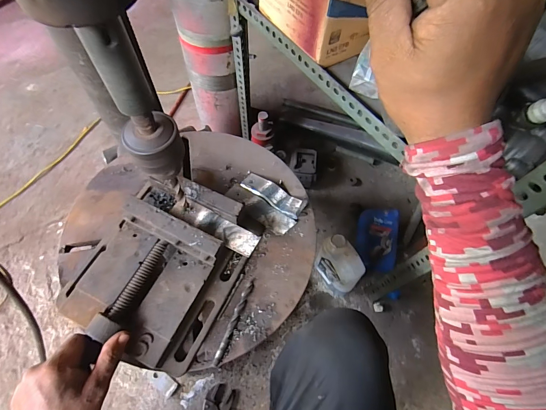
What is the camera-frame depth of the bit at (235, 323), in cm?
42.7
